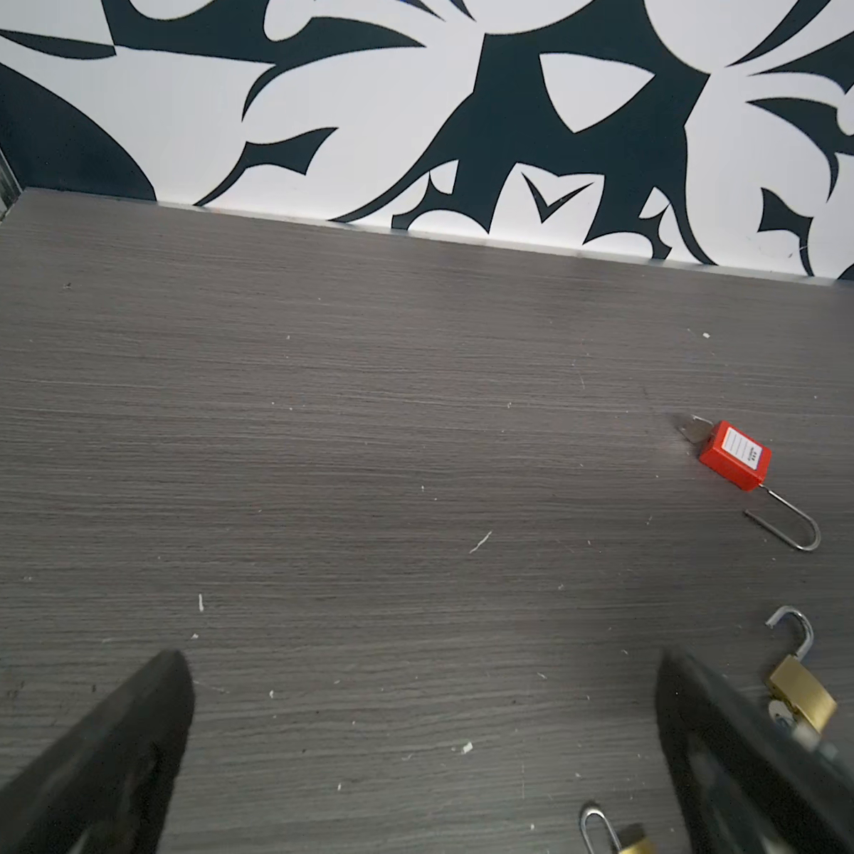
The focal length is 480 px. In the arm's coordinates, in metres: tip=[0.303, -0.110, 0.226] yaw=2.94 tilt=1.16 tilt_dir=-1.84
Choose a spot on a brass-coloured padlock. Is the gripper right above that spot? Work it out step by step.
Brass-coloured padlock: pixel (791, 683)
Going straight down, the gripper lands at: (350, 776)
Offset right in the image ≈ 0.285 m
Offset up in the image ≈ 0.046 m
Image right, in the arm's axes = (cos(yaw), sin(yaw)) = (cos(2.94), sin(2.94)) = (-0.980, 0.200)
Image up, in the arm's axes = (-sin(yaw), cos(yaw)) = (-0.200, -0.980)
Move = offset right × image right + offset up × image up = 0.285 × (-0.980, 0.200) + 0.046 × (-0.200, -0.980) = (-0.288, 0.012) m
Target = tip + move = (0.303, -0.110) + (-0.288, 0.012) = (0.015, -0.098) m
Distance to move = √((-0.288)² + 0.012²) = 0.288 m
Lined up (within 0.02 m)? 0.288 ≥ 0.02, so no
